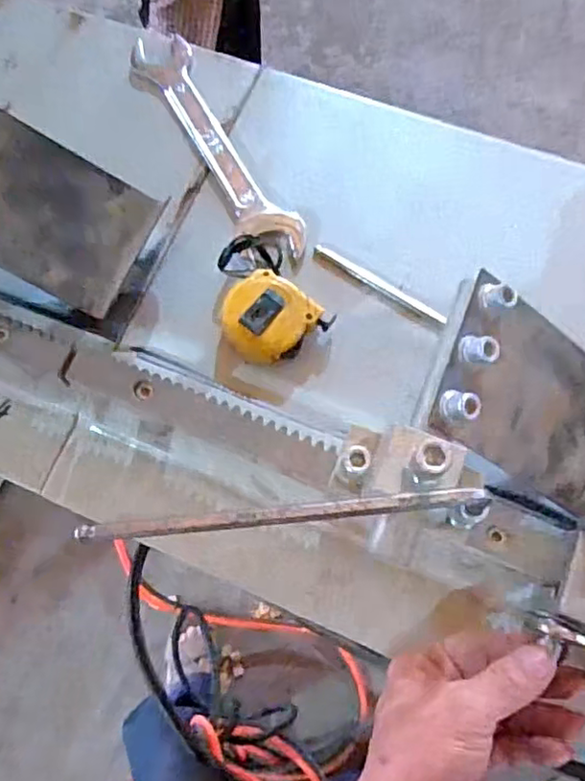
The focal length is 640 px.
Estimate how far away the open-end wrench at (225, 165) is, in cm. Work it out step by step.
Edges: (141, 35), (298, 267)
Physical size across the view ≈ 22.7 cm
Size in the image = √((298 − 141)² + (267 − 35)²) = 280 px
Distance from the camera = focal length × physical size / size in the image = 640 × 22.7 / 280 = 51.9 cm
